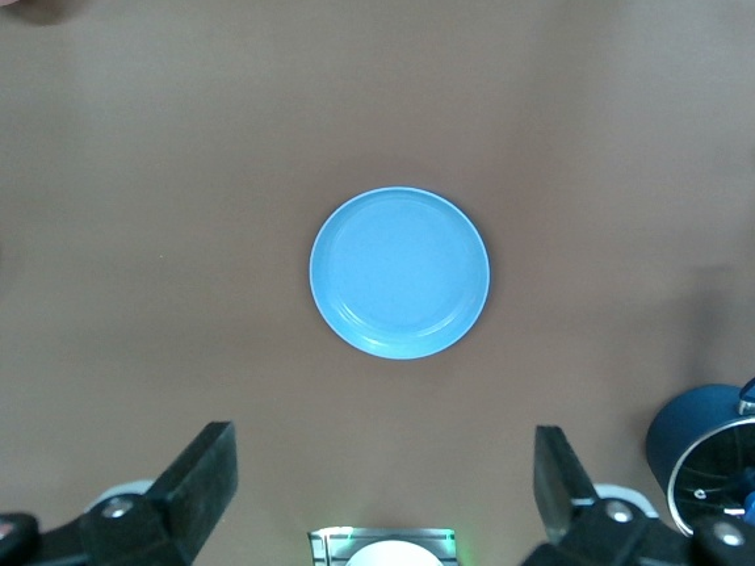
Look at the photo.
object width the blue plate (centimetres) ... 20.0
